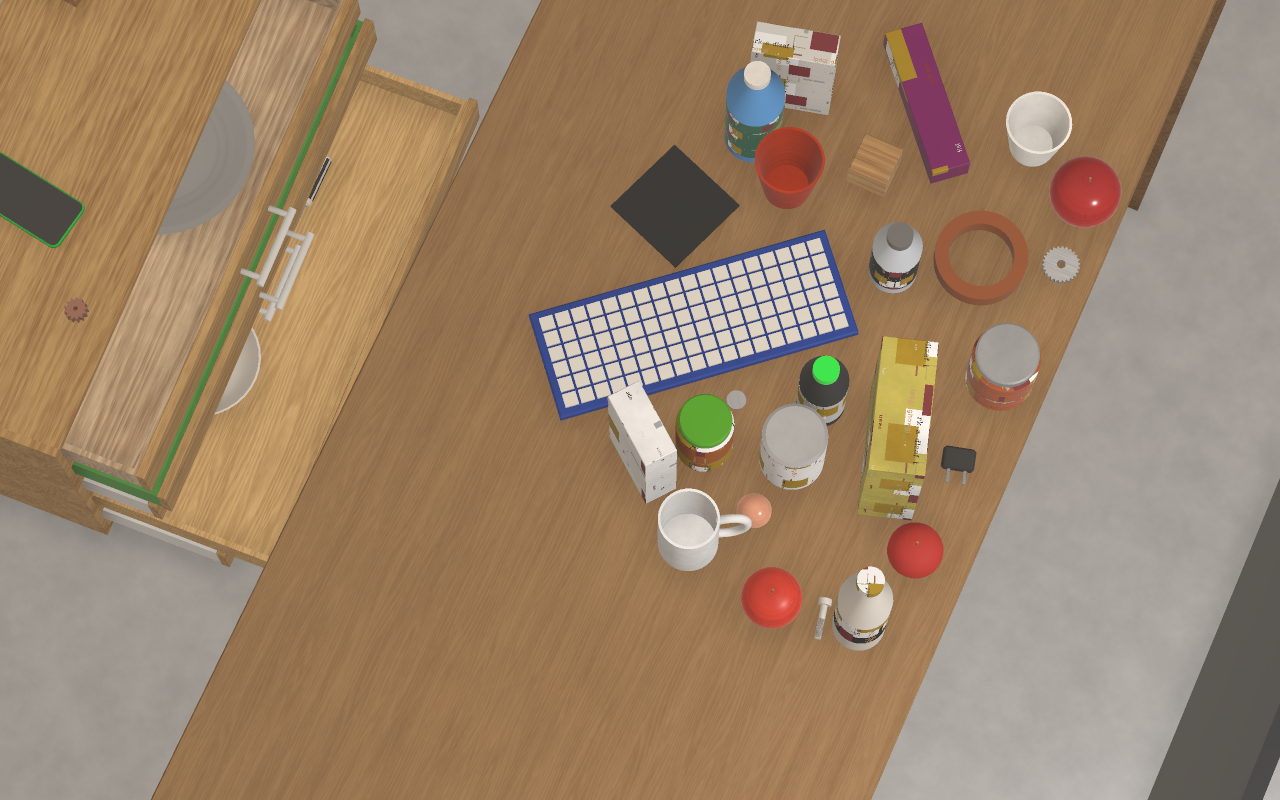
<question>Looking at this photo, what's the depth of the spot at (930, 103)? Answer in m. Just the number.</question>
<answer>4.02</answer>
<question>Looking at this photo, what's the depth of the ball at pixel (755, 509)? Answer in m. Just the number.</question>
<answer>3.88</answer>
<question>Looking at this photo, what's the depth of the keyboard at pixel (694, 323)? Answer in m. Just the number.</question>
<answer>3.97</answer>
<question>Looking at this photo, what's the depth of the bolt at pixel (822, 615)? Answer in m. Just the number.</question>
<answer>3.88</answer>
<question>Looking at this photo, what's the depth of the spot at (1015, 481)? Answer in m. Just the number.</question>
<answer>4.86</answer>
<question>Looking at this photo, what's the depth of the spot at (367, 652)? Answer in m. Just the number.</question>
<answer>3.88</answer>
